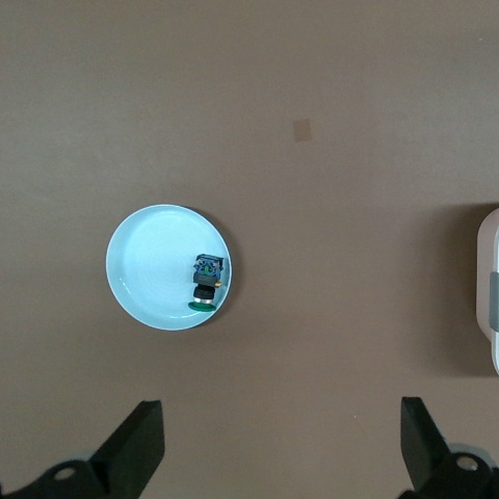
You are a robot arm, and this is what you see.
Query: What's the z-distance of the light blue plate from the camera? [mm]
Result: 596 millimeters.
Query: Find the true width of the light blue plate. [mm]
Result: 185 millimeters.
